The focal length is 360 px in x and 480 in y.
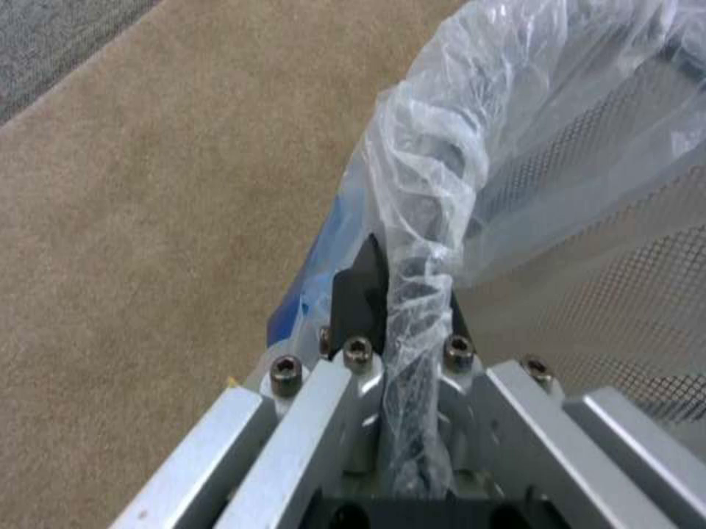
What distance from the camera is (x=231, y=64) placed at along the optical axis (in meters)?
0.522

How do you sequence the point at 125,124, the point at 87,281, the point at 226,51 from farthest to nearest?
the point at 226,51 → the point at 125,124 → the point at 87,281

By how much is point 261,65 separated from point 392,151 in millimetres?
464

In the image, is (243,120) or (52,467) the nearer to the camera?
(52,467)

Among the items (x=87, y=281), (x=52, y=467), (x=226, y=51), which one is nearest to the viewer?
(x=52, y=467)

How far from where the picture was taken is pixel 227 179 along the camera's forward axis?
18.34 inches

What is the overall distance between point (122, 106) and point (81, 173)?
86 mm

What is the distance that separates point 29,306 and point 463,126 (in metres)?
0.460

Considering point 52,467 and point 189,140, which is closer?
point 52,467

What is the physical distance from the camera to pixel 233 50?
530 millimetres

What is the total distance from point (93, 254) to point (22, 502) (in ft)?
0.619

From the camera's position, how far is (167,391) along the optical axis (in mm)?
380

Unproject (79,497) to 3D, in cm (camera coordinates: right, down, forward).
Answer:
(-25.9, 16.0, 33.9)

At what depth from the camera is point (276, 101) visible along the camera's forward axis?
1.694 feet

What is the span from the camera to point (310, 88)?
1.755 feet

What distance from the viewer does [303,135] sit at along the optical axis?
0.507 m

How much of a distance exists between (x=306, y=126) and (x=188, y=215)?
0.183 m

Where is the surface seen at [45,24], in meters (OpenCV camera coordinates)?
(-0.423, -0.252, 0.493)

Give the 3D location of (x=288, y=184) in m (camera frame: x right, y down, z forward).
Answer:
(-0.087, -0.084, 0.480)

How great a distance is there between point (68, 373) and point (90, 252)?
10.3 cm

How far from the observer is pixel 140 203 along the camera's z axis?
43.5cm

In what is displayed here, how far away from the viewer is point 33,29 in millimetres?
486

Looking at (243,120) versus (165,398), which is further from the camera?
(243,120)
